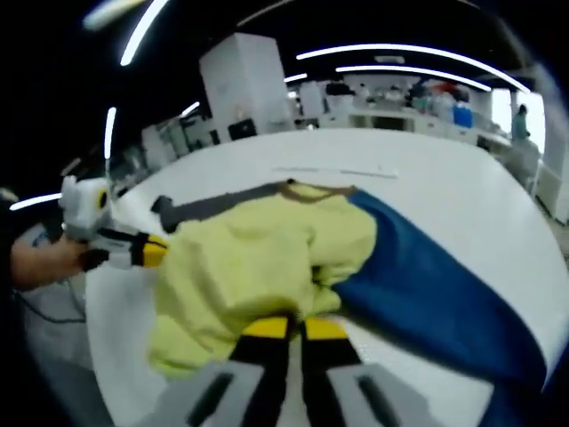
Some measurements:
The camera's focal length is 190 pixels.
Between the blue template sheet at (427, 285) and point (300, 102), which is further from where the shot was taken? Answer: point (300, 102)
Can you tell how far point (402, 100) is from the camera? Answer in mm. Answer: 3575 mm
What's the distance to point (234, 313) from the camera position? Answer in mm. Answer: 111 mm
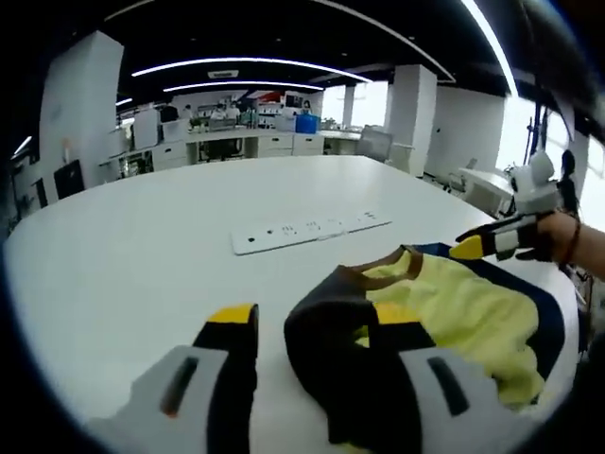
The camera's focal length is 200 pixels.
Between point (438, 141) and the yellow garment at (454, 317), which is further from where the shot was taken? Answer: point (438, 141)
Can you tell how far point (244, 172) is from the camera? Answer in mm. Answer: 603 mm
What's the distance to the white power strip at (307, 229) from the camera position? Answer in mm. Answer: 330 mm
